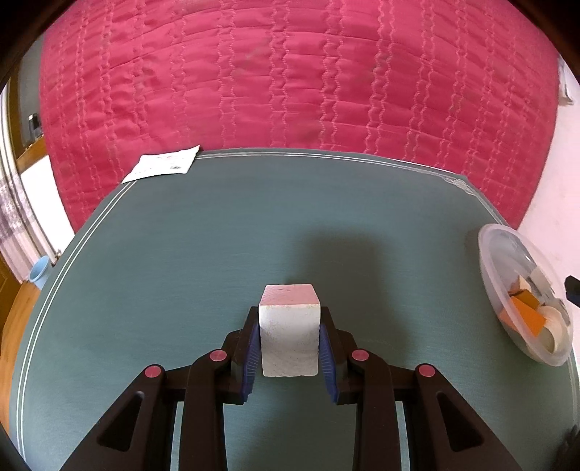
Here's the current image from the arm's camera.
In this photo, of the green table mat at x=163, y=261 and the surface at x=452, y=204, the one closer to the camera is the green table mat at x=163, y=261.
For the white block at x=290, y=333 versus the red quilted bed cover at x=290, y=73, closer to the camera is the white block.
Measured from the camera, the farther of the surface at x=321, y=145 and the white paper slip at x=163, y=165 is the surface at x=321, y=145.
